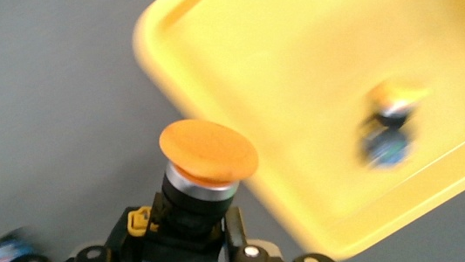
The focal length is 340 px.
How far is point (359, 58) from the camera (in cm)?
31.8
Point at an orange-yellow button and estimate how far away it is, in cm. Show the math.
Pixel: (207, 151)
Edges: (160, 140), (256, 165)
Apparent size = sqrt((256 - 160)^2 + (165 - 140)^2) = 99 px
Real size: about 3.7 cm
Distance from the camera = focal length * real size / apparent size = 340 * 3.7 / 99 = 12.7 cm
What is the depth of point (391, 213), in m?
0.357
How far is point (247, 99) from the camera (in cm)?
32.9
